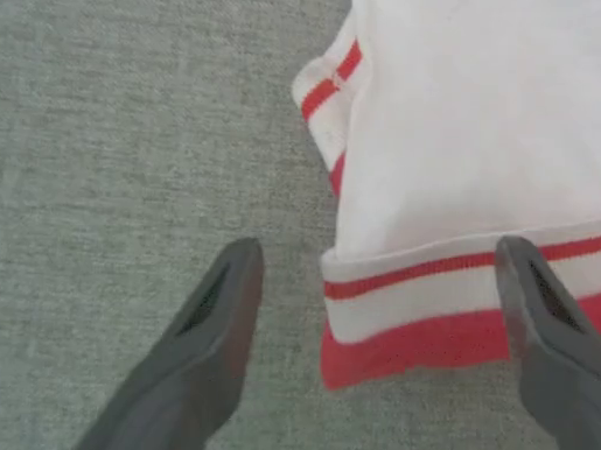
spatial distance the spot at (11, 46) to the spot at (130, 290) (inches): 2.3
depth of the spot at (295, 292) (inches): 5.1
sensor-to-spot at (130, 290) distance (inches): 5.0
